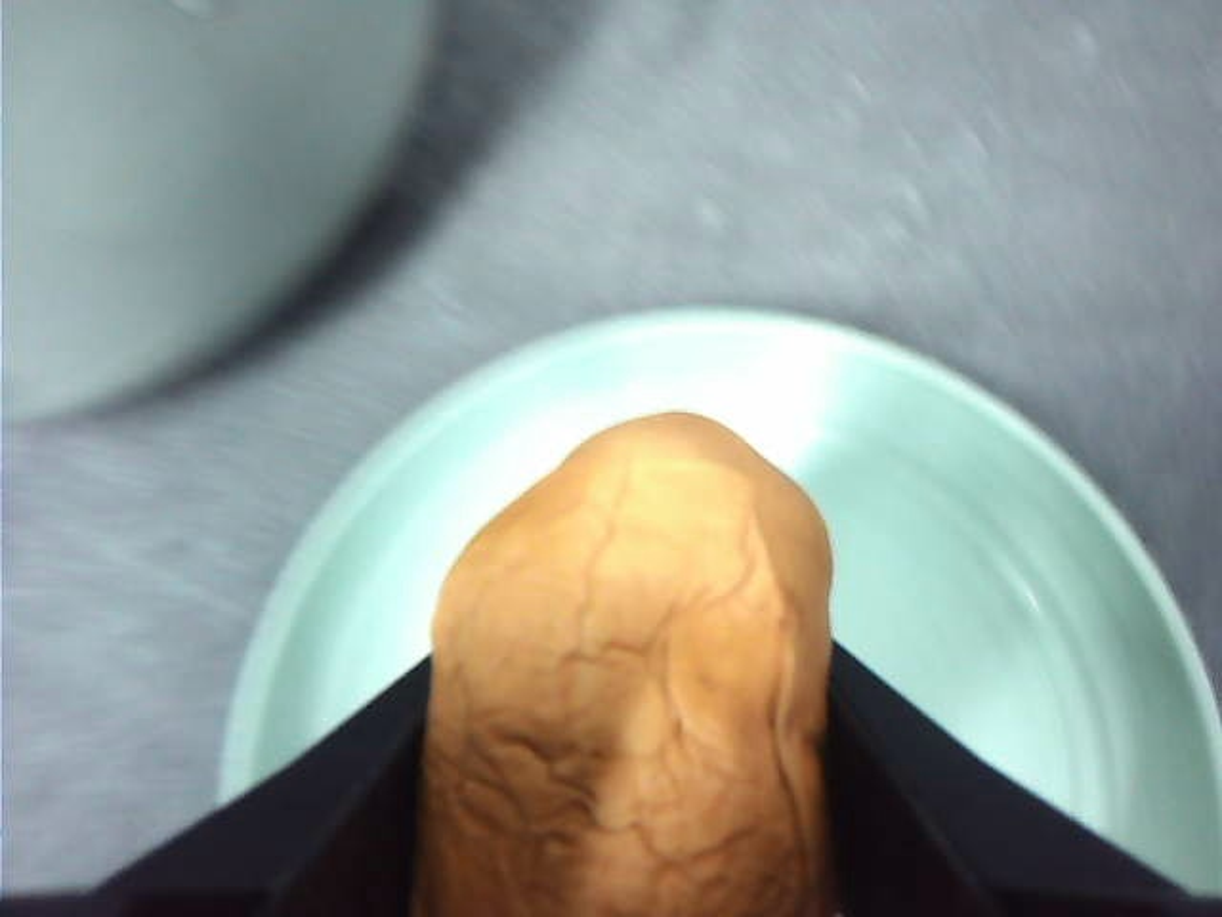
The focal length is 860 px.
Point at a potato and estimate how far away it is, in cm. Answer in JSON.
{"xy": [634, 640], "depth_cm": 8.6}
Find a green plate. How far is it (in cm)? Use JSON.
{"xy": [999, 593], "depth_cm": 18.8}
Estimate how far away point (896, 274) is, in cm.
22.1
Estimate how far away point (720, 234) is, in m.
0.23
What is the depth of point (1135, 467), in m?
0.20
